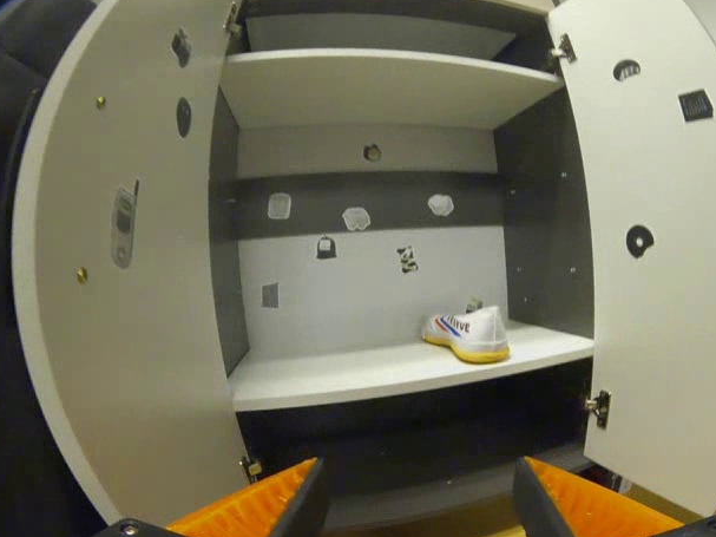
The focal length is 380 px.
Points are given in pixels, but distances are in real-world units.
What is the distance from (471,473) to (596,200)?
0.45m

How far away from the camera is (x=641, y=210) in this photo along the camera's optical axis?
0.33 m

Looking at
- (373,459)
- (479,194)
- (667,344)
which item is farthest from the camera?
(479,194)

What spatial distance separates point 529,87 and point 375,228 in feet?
1.20

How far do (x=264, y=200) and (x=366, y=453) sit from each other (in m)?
0.48

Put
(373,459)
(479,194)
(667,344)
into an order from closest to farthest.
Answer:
(667,344), (373,459), (479,194)

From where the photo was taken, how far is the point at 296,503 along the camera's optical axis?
100 millimetres

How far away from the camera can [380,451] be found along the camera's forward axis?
0.52 m

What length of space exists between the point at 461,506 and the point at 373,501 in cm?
11.0

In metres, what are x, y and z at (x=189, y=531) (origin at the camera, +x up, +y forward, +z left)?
(-0.082, 0.076, 0.054)

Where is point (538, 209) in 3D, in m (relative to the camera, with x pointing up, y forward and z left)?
(0.113, 0.551, -0.286)

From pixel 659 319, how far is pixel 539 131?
0.39 metres

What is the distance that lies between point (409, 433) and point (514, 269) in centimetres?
37.5

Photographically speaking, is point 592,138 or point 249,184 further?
point 249,184

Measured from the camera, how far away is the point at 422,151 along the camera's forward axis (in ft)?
2.14

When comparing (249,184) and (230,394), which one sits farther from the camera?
(249,184)

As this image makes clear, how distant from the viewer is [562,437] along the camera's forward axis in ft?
1.52

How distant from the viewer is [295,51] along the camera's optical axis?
0.40 metres

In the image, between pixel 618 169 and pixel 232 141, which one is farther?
pixel 232 141

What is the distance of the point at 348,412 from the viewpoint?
61.6 centimetres

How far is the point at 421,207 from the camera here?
0.66 m

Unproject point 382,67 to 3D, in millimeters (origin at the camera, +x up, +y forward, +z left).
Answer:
(302, 435, -20)

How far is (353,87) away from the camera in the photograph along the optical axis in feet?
1.62
